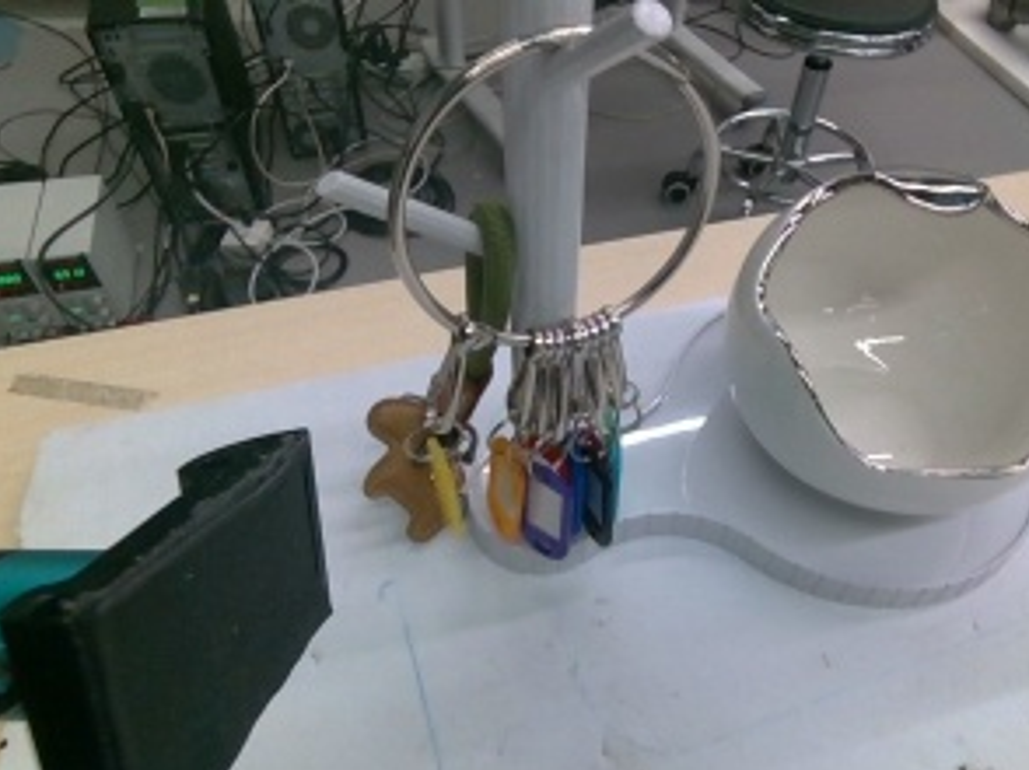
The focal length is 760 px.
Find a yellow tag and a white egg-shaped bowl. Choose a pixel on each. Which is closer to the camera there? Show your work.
Yellow tag: pixel (442, 470), depth ~ 28.1 cm
White egg-shaped bowl: pixel (915, 358), depth ~ 33.4 cm
Comparison: 28.1 < 33.4
Closer to the camera: yellow tag
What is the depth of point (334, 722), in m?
0.257
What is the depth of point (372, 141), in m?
1.543
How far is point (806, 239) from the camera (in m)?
0.302
